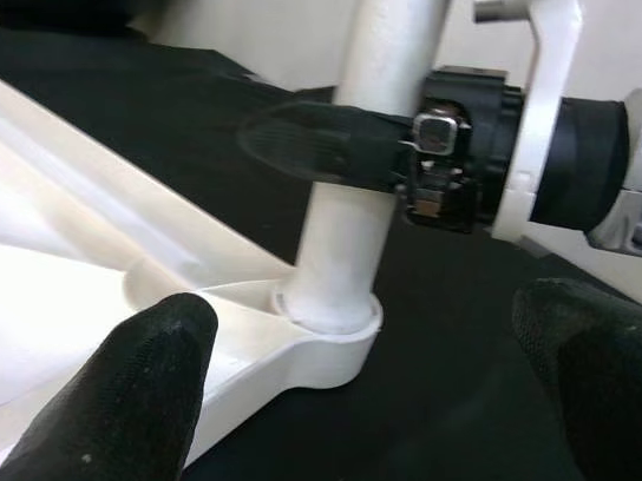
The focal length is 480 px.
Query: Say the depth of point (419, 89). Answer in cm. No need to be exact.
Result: 20 centimetres.
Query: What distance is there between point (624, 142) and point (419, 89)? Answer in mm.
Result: 80 millimetres.
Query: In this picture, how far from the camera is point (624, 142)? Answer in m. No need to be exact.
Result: 0.16 metres.
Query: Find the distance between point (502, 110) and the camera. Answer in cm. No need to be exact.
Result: 17 centimetres.
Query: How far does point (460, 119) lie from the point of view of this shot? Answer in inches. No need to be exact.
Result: 7 inches.
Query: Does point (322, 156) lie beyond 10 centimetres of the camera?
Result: Yes.
